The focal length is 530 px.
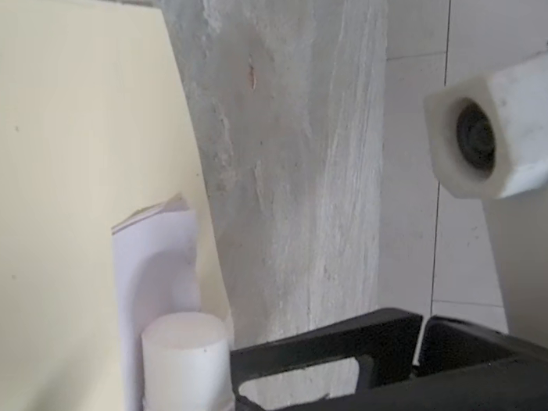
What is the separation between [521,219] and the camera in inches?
6.90

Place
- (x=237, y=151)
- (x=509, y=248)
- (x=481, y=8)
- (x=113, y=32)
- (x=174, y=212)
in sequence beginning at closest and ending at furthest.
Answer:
(x=113, y=32), (x=174, y=212), (x=509, y=248), (x=237, y=151), (x=481, y=8)

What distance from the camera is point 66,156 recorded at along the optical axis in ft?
0.344

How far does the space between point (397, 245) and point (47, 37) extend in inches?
22.79

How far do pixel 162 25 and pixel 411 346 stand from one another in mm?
128

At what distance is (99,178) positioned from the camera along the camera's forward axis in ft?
0.381

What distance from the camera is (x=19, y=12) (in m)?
0.094

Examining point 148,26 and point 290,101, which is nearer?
point 148,26

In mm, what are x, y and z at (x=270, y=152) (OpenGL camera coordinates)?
(-4, 21, -242)

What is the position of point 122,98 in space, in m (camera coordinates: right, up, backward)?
(-0.038, 0.025, -0.127)

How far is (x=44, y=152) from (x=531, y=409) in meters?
0.116

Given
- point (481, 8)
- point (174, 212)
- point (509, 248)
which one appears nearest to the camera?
point (174, 212)

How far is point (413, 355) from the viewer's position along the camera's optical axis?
0.196 metres

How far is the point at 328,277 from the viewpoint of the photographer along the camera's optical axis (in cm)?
35.4

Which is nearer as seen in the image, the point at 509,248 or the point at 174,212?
the point at 174,212

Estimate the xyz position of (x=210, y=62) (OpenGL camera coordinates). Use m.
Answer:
(-0.022, 0.043, -0.179)

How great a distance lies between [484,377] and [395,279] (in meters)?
0.528

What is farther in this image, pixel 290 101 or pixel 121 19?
pixel 290 101

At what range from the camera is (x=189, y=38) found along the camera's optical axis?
0.164 meters

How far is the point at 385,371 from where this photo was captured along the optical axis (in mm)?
194

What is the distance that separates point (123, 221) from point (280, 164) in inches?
5.32

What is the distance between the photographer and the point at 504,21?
583 millimetres

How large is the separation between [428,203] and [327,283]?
1.016 ft
